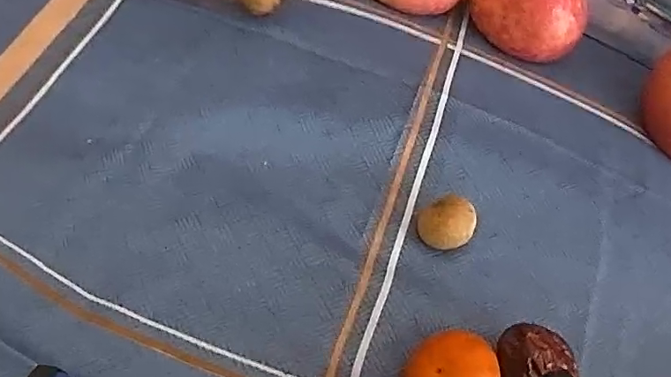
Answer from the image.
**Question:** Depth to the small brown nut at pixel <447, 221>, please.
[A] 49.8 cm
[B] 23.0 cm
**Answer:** B

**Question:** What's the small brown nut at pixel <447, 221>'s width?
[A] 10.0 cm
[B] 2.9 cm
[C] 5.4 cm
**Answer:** B

